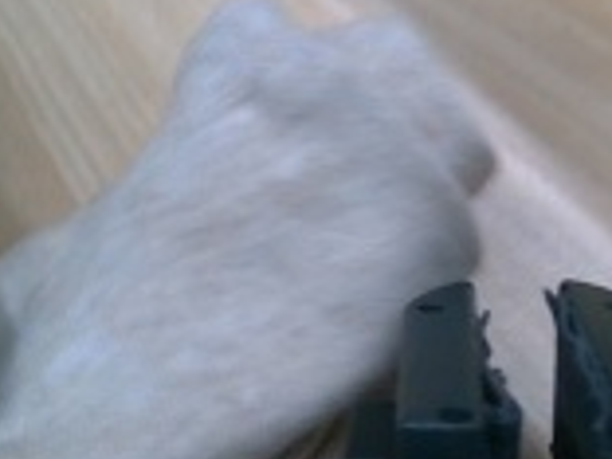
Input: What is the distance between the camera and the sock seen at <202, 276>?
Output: Approx. 0.087 m
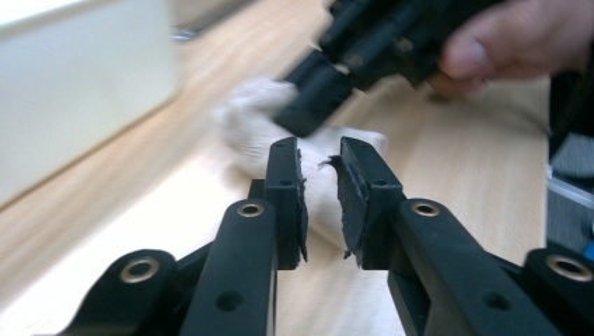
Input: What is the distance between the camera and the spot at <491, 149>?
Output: Approx. 0.208 m
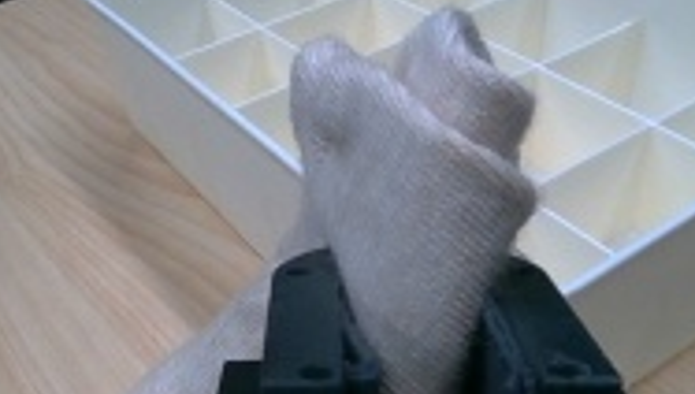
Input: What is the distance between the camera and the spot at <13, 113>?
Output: Approx. 0.443 m
